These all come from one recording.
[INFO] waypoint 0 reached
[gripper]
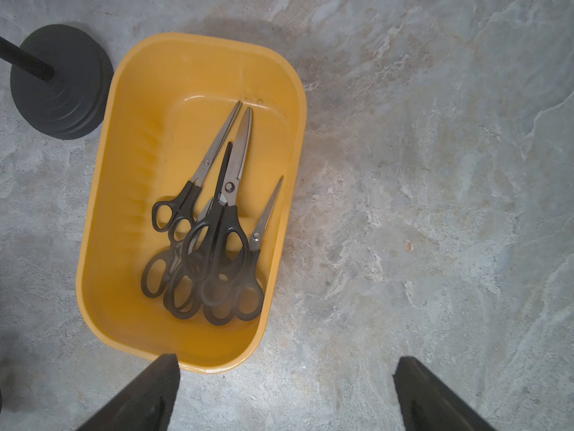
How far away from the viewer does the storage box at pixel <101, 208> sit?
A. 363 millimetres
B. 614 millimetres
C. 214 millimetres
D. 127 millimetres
C.
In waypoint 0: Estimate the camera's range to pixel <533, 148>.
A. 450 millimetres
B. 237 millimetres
B.
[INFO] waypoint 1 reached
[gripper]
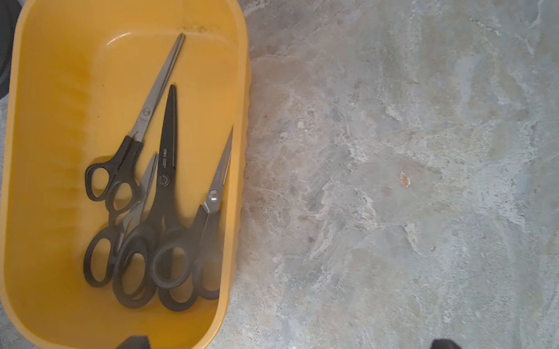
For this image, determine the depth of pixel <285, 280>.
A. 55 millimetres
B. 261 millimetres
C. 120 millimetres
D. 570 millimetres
B.
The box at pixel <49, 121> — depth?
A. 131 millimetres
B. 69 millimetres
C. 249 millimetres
C.
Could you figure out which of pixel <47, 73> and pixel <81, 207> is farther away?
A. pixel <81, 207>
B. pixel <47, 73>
A.
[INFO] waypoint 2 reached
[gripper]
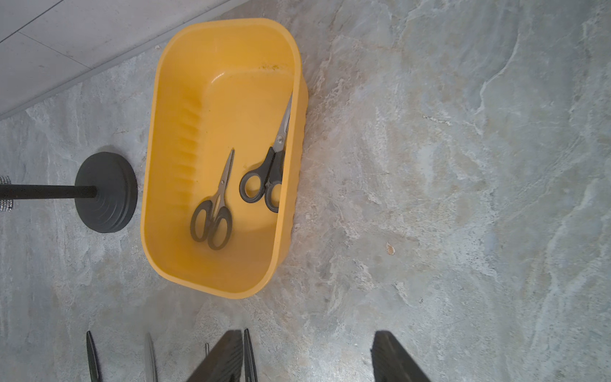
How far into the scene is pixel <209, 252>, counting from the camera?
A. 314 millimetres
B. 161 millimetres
A.
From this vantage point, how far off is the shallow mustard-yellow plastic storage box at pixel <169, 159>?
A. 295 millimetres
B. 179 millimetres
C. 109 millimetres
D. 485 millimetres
A.
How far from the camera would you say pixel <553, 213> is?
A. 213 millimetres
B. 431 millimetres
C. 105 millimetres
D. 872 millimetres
A.
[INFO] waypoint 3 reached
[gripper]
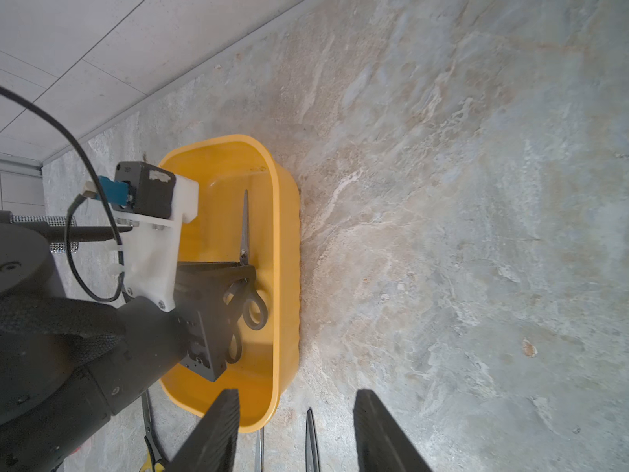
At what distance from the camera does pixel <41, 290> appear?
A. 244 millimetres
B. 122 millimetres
B.
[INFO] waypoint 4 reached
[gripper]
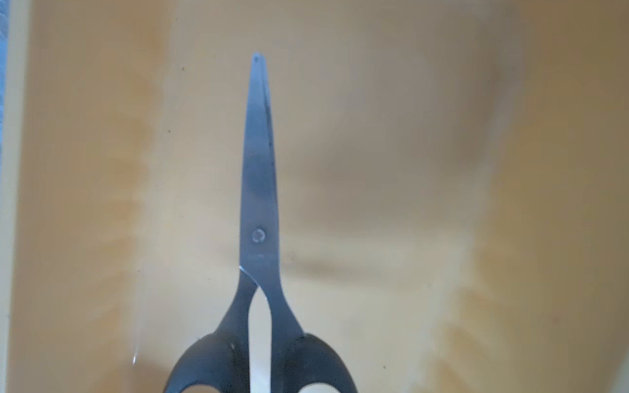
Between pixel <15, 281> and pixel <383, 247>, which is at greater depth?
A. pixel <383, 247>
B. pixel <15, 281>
A.
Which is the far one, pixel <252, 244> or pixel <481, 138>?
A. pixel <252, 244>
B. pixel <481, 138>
B.
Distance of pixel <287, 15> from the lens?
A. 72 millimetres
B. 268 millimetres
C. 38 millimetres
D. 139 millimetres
D.
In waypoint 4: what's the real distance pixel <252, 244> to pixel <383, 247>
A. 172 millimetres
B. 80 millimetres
B.
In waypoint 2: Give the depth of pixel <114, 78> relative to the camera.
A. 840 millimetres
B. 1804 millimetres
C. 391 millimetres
C.
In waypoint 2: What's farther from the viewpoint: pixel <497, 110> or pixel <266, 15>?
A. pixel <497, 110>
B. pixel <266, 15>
B.
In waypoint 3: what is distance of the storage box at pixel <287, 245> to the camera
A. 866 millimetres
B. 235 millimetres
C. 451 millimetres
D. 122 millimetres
B.
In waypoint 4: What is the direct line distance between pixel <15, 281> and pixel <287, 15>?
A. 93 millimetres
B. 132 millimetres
B.
